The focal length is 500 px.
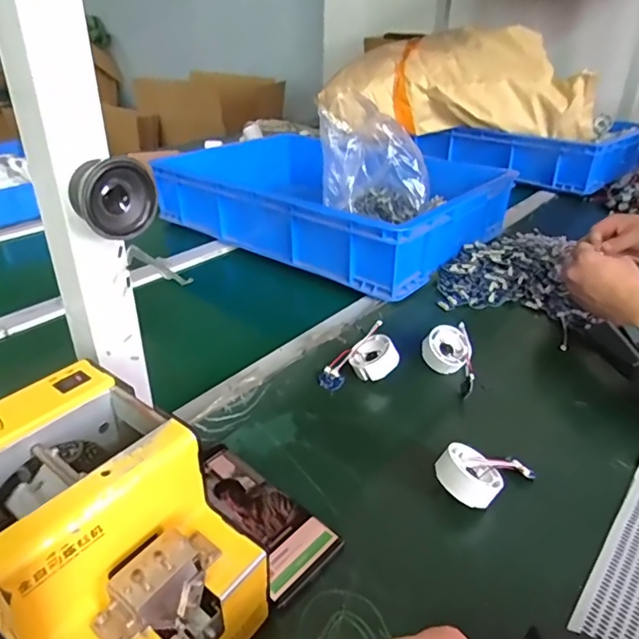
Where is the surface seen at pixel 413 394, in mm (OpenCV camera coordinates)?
(108, 87, 583)

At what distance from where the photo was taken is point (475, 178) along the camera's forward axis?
0.939 meters

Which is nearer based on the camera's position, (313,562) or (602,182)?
(313,562)

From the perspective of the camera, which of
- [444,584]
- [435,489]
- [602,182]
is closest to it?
[444,584]

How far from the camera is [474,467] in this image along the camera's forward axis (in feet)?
1.477

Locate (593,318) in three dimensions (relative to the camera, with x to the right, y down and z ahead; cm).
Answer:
(37.3, -0.1, 68.7)

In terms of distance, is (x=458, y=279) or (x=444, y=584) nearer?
(x=444, y=584)

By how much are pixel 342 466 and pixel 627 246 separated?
60.0 cm

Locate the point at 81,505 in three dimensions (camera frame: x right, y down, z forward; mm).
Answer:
(-122, 96, 260)

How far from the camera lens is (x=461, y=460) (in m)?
0.440

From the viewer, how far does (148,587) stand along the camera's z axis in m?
0.271

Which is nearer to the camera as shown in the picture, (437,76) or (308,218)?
(308,218)

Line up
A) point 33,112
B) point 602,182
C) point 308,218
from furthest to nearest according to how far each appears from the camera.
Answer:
point 602,182 → point 308,218 → point 33,112

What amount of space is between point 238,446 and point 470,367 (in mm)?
274

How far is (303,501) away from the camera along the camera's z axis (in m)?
0.445

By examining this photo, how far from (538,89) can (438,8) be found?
0.842 m

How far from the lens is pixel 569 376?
636 millimetres

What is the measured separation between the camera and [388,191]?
0.908 meters

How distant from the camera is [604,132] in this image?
1.403 metres

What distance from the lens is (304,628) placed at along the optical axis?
354 millimetres

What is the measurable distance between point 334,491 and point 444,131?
1.160 m

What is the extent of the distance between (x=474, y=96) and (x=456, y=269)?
64.1cm

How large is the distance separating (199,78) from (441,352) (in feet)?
6.819
